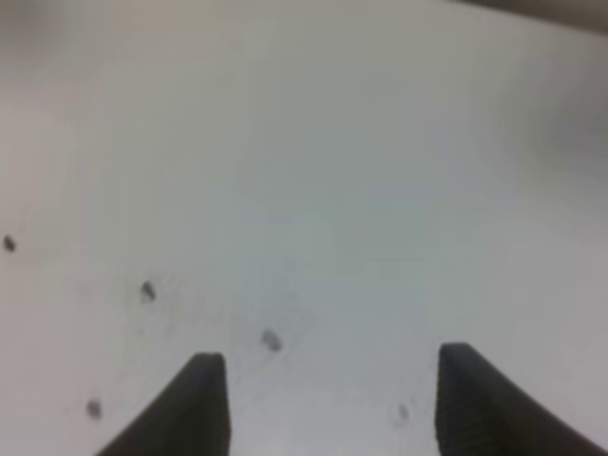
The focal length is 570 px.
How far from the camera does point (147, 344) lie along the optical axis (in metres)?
0.322

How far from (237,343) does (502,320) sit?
0.449 feet

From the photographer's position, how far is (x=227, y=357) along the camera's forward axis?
311 mm

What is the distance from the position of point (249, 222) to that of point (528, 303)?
0.149m

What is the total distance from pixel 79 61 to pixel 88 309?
0.148 metres

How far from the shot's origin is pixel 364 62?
1.001 feet

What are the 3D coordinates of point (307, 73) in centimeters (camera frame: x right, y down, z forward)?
(0.3, -8.6, 31.2)

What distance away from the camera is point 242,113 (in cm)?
31.9

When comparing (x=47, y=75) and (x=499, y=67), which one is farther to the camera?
(x=47, y=75)

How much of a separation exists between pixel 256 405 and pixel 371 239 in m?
0.107

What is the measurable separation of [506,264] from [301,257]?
0.103 metres

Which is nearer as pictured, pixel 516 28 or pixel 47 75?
pixel 516 28

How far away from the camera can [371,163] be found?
301 millimetres

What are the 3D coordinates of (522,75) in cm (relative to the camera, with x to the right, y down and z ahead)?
(10.9, -7.7, 28.6)

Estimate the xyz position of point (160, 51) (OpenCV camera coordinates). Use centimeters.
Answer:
(-8.2, -10.4, 33.5)

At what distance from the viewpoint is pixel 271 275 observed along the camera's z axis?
30.9 centimetres

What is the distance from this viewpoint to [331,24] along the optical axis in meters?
0.311

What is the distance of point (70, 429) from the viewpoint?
32.9cm

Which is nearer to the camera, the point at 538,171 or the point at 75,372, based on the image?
the point at 538,171

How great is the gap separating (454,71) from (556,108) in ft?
0.172

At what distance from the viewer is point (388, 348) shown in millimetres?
293
